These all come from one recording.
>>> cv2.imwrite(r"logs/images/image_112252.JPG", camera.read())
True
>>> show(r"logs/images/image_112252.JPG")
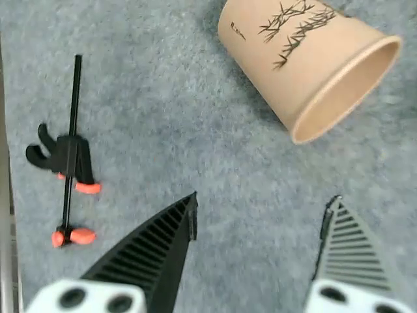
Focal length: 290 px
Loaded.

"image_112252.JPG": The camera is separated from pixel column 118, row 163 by 27.5 cm.
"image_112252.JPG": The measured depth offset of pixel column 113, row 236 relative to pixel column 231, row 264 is 5.1 cm.
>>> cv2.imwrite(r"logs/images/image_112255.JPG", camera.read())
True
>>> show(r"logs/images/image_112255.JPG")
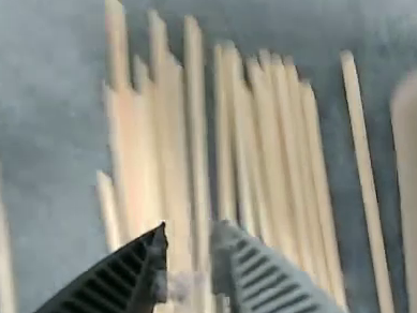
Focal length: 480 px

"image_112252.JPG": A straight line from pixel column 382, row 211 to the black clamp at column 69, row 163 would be 26.7 cm long.
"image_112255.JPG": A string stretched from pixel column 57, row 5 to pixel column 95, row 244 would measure 11.9 cm.
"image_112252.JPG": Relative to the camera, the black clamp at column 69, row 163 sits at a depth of 28.8 cm.
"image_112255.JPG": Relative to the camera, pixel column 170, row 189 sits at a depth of 22.9 cm.
